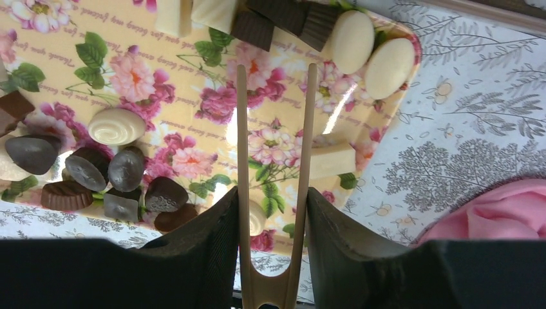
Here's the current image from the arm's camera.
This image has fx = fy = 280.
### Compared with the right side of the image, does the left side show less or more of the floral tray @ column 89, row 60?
more

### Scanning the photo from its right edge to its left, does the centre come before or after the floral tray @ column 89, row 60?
before

